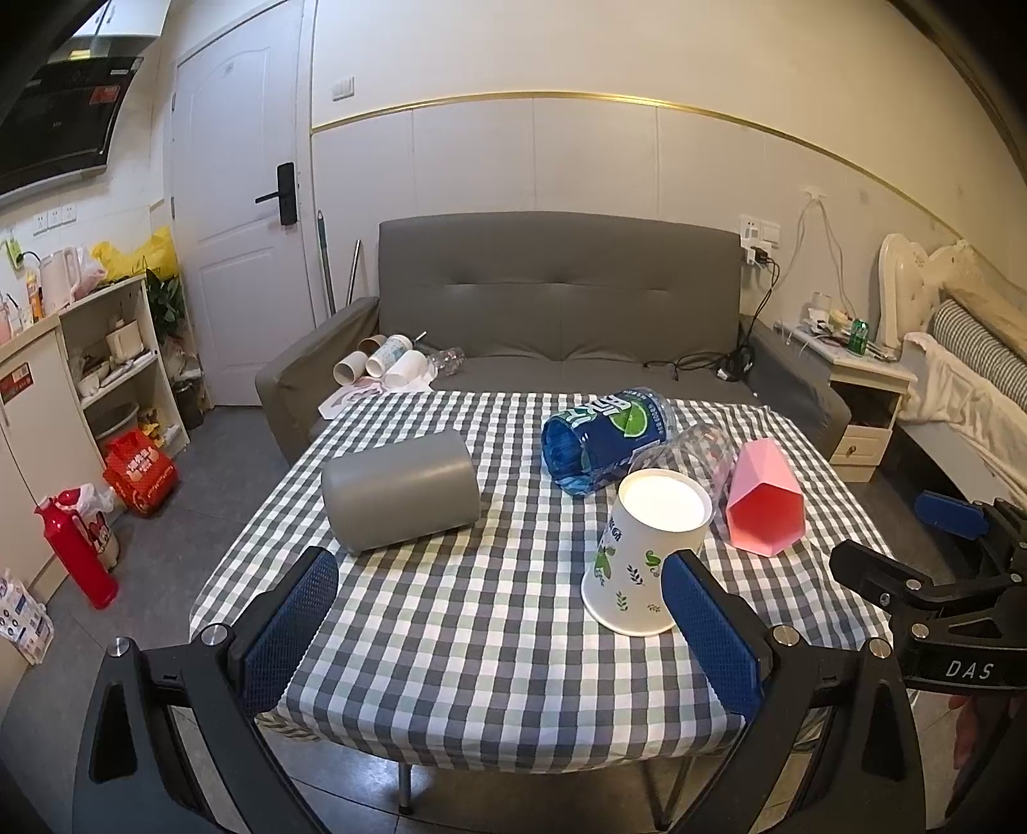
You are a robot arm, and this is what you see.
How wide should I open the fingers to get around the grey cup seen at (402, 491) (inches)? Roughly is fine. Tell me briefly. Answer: Around 3 inches across.
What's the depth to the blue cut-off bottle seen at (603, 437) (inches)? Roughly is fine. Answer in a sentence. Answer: I'd say 12 inches.
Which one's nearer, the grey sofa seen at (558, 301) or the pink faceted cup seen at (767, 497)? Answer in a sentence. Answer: The pink faceted cup is closer.
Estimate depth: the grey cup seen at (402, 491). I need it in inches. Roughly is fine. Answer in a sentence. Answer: The camera is 10 inches from the grey cup seen at (402, 491).
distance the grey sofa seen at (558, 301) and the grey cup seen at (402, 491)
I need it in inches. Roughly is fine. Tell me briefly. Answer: Approximately 40 inches.
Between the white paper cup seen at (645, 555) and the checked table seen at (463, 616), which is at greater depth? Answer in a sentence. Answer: The checked table is further.
